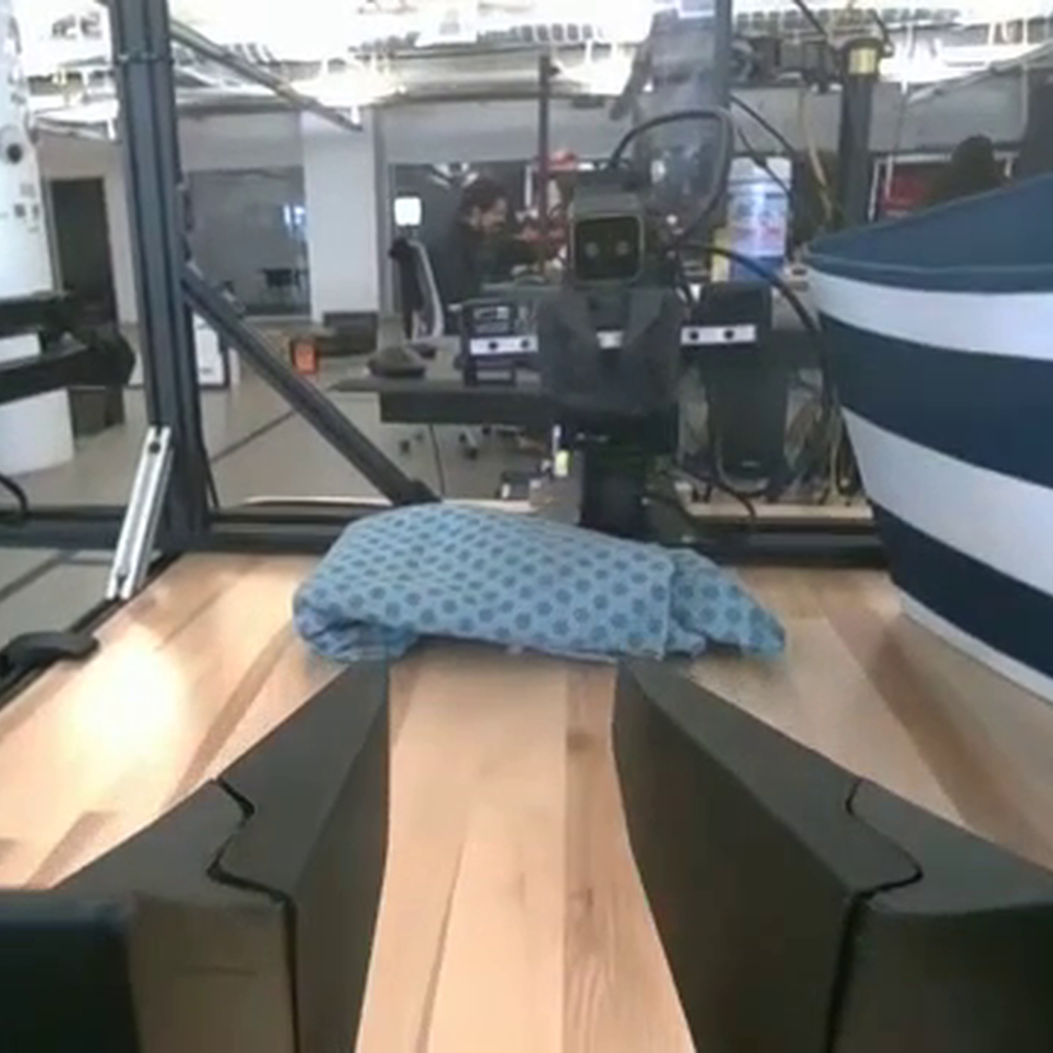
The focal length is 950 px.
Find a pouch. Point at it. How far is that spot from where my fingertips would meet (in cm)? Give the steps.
Where the fingertips would meet: pixel (504, 693), depth ≈ 10.9 cm
Pouch: pixel (530, 586), depth ≈ 58.7 cm
Forward = object depth - fingertip depth = 58.7 - 10.9 = 47.8 cm
Right of the fingertips ≈ 6.3 cm
Down from the fingertips ≈ 1.5 cm
Straight-line distance = sqrt(forward^2 + right^2 + down^2) = sqrt(47.8^2 + 6.3^2 + 1.5^2) = 48.2 cm
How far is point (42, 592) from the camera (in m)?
0.722
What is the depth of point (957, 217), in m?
0.597
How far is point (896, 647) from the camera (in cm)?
59.5
